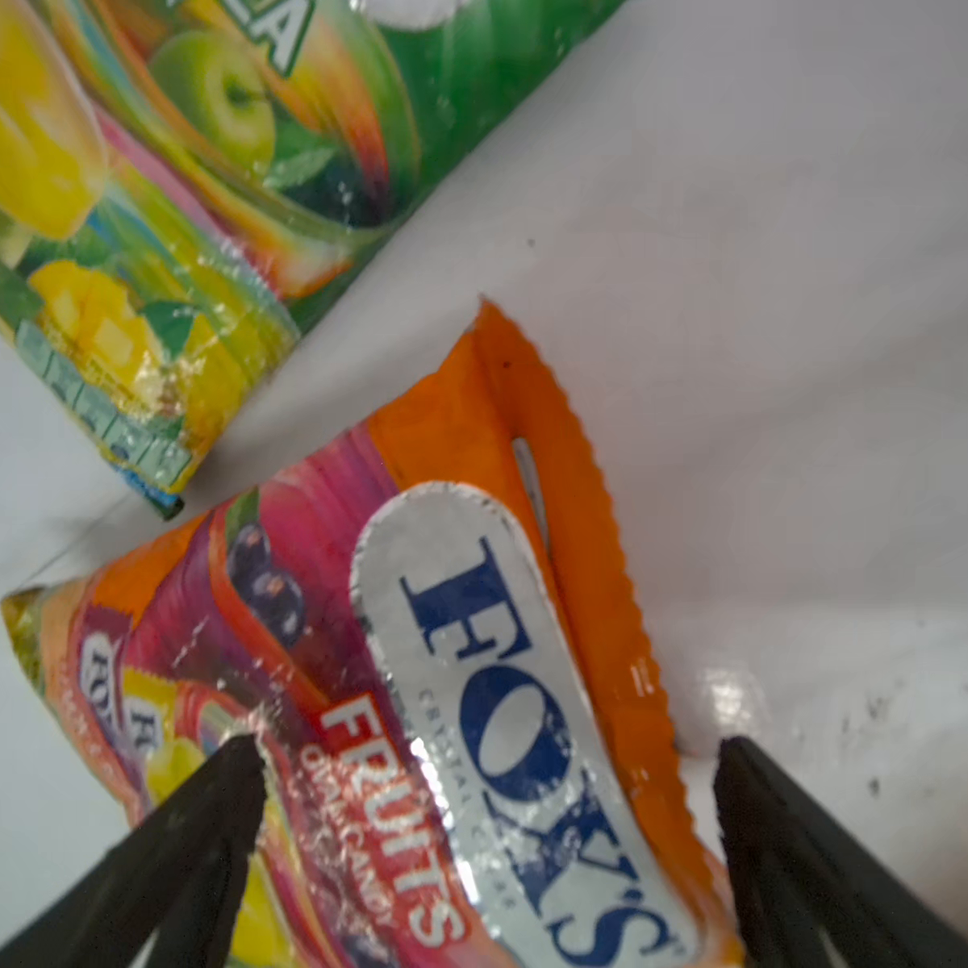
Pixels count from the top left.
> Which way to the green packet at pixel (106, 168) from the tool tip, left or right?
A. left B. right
A.
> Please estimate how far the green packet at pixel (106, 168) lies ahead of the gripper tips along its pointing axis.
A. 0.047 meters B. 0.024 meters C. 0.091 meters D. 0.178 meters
A.
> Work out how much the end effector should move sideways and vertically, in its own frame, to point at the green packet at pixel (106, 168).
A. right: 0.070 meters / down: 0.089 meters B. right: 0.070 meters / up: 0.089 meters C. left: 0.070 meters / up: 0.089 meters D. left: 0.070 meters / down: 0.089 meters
C.
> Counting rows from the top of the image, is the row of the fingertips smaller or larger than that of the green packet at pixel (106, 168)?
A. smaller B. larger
B.
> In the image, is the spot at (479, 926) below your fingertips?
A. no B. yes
B.
